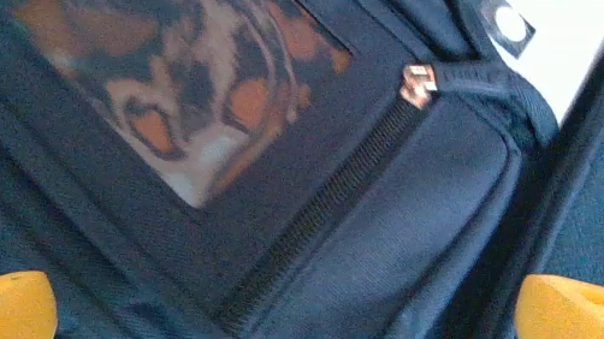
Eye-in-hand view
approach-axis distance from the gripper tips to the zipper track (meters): 0.04
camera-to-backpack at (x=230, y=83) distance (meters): 0.15
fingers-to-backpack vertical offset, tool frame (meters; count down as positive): -0.02
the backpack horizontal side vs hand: left
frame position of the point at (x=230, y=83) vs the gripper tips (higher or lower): higher
